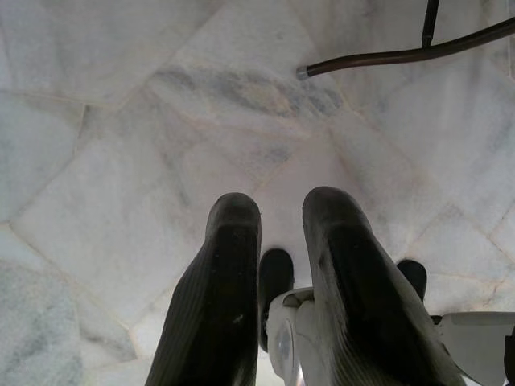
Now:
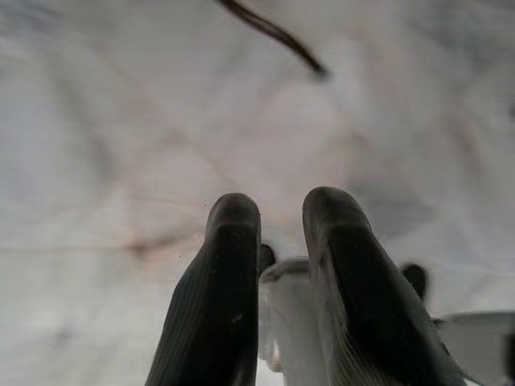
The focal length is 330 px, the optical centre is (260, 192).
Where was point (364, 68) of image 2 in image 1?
hidden
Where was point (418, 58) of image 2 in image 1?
hidden
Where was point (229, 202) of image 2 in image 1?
on the gripper
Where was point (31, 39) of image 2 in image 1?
out of view
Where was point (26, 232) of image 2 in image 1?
out of view
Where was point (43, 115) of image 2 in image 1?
out of view
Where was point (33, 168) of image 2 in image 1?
out of view
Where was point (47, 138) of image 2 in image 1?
out of view
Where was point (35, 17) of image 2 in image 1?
out of view
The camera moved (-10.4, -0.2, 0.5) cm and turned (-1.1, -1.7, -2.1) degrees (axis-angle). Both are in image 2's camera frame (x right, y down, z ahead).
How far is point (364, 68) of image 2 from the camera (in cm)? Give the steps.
In image 1: hidden, so can't triangulate
Estimated depth ≈ 87.3 cm
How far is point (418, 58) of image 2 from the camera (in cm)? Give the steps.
In image 1: hidden, so can't triangulate
Estimated depth ≈ 87.7 cm
